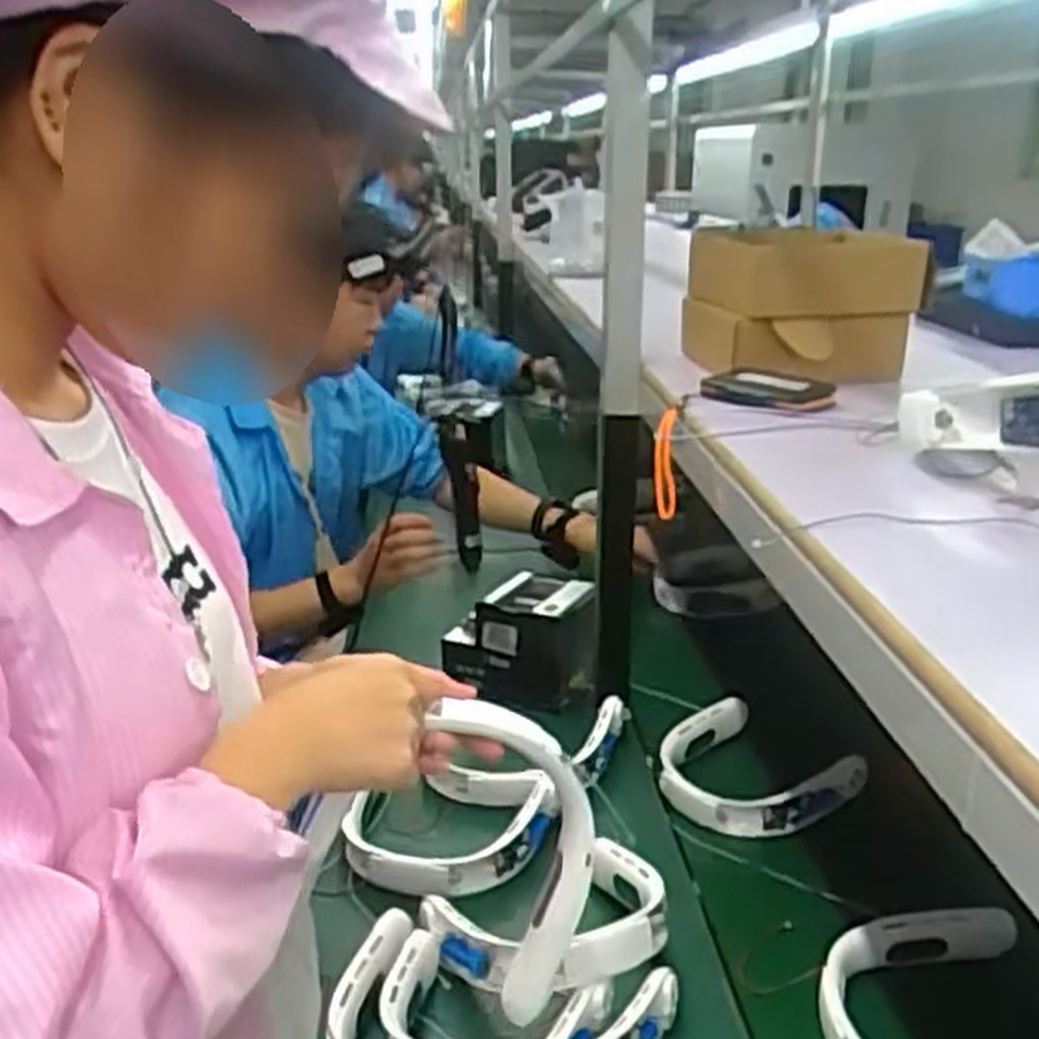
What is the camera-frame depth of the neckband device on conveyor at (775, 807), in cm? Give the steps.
Edge pixels: (665, 735), (831, 814)
Real size across the line of sight: about 22.6 cm
Size in the image = sqrt((831 - 665)^2 + (814 - 735)^2) = 184 px
Focal length: about 1080 px
Distance = focal length * real size / size in the image = 1080 * 22.6 / 184 = 132.7 cm
